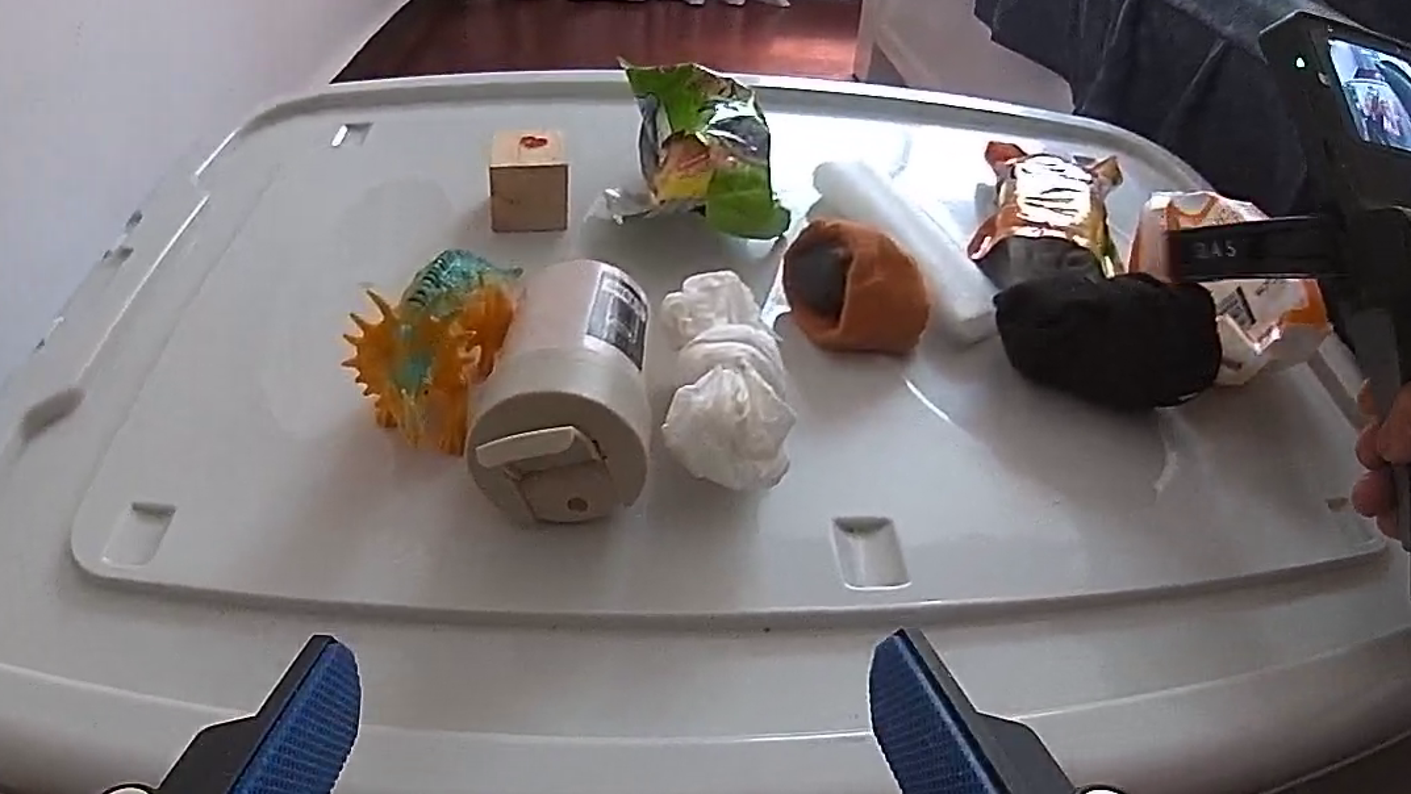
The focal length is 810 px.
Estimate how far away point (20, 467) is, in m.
0.240
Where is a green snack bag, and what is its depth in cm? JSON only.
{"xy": [704, 125], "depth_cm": 31.5}
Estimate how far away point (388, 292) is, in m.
0.313
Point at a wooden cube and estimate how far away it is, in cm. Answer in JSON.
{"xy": [529, 172], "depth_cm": 32.8}
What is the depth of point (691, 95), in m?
0.346
